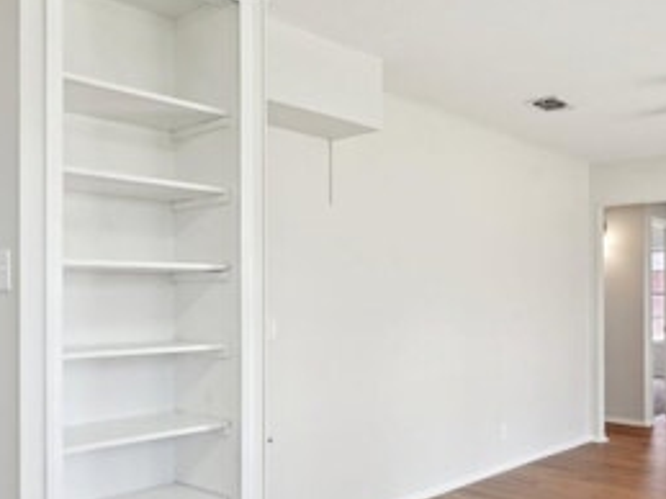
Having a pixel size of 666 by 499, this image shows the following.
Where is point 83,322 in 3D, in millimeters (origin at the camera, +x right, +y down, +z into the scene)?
(-1025, 303, 2859)

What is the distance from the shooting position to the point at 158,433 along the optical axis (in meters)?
2.71

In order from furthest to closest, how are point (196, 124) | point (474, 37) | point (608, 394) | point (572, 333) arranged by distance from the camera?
point (608, 394)
point (572, 333)
point (474, 37)
point (196, 124)

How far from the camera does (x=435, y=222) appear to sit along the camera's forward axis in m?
4.95

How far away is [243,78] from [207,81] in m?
0.22

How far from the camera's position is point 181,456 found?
3.14 metres

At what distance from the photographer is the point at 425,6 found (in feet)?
10.6

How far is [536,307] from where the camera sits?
6062 mm

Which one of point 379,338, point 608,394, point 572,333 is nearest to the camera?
point 379,338

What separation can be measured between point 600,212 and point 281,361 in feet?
13.9

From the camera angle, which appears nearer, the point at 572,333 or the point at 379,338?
the point at 379,338

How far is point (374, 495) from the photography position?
14.1 ft

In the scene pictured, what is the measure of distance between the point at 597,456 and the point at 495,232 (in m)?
2.16

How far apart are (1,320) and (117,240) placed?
0.77 meters

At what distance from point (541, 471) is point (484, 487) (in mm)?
699

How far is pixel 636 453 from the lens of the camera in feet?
20.4

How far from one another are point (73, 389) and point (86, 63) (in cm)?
133

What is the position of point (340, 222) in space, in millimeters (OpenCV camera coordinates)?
(30, -146, 4164)

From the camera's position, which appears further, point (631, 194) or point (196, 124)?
point (631, 194)

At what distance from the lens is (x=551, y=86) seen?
14.6ft

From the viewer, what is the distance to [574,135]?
5734mm

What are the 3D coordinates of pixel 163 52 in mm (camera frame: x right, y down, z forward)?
(-766, -869, 3217)

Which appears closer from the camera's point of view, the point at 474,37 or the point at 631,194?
the point at 474,37
